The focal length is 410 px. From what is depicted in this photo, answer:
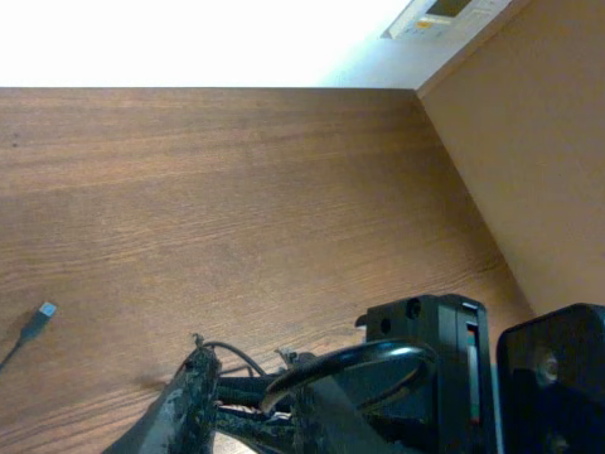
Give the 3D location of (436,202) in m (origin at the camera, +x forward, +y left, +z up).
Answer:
(0.800, -0.251, 0.046)

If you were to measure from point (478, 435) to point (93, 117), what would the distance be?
536 mm

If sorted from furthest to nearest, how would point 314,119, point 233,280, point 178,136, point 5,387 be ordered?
point 314,119, point 178,136, point 233,280, point 5,387

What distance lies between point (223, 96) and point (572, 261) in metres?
0.649

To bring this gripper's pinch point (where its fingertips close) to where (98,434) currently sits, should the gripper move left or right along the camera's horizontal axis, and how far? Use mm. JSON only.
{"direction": "left", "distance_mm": 187}

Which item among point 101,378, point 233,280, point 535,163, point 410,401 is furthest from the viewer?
point 535,163

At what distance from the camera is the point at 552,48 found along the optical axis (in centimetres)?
72.8

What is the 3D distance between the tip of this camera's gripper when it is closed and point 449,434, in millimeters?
70

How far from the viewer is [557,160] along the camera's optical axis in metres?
0.740

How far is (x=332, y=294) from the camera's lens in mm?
587

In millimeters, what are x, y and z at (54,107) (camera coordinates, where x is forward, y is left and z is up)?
(483, 310, 149)

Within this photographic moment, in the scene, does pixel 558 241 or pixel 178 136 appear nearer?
pixel 178 136

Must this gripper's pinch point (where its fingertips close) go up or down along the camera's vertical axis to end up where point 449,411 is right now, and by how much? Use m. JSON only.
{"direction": "down", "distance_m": 0.024}

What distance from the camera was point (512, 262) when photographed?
0.824m

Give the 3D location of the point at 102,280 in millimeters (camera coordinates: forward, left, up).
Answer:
(433, 221, -59)

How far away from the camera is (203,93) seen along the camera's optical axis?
0.615 metres

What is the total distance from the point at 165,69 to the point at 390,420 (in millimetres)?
551

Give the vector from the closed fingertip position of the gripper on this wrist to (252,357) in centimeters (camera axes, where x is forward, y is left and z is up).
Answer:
(39.4, 5.1, -12.3)

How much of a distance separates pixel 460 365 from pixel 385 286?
510 millimetres

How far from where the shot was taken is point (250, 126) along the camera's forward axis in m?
0.636

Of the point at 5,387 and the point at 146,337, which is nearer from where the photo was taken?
the point at 5,387

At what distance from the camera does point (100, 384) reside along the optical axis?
1.291 ft

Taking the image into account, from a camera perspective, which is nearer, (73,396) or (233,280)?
(73,396)

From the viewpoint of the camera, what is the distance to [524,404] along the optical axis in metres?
0.120

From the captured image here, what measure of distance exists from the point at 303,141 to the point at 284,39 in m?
0.159

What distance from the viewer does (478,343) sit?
5.83 inches

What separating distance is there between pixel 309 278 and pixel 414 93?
1.800ft
